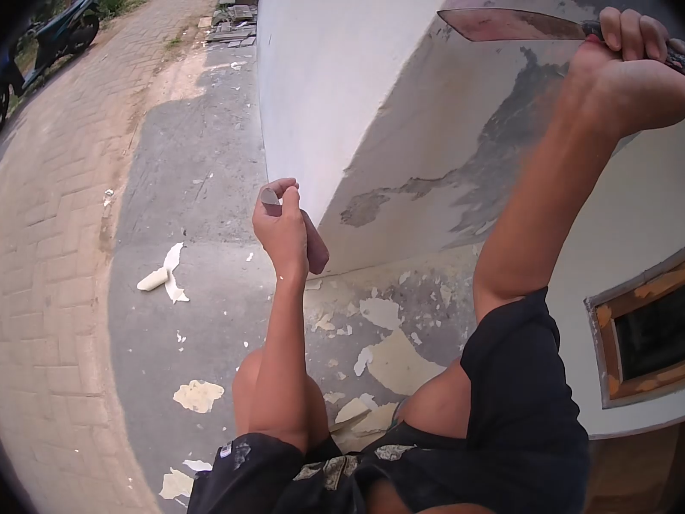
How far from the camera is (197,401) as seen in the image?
1.727ft

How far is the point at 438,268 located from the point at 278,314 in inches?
27.53

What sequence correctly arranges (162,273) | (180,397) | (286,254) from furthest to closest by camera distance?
1. (162,273)
2. (180,397)
3. (286,254)

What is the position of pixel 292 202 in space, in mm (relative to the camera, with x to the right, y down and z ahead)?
(-58, -63, 297)

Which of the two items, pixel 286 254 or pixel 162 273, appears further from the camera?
pixel 162 273

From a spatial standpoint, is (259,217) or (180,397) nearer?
(259,217)

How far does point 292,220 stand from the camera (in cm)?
28.8

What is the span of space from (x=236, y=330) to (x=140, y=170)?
0.77 meters

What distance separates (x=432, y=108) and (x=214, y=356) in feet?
2.31

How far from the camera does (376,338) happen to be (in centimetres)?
72.2

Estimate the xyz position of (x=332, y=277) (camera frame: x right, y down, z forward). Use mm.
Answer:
(-29, 57, 751)

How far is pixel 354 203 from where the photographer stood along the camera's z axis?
398 millimetres

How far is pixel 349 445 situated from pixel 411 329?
0.39 meters

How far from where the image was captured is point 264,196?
29.6 centimetres

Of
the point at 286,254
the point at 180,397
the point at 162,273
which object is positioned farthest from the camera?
the point at 162,273

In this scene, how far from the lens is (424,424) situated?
0.36 meters

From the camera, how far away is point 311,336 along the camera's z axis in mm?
694

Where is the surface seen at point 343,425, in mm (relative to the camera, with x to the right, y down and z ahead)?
(-2, 439, 584)

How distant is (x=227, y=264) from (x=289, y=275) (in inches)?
19.83

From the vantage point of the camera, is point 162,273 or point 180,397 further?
point 162,273

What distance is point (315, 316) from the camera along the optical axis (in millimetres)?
713

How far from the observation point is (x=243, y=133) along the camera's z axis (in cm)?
96.3

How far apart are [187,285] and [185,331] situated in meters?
0.13
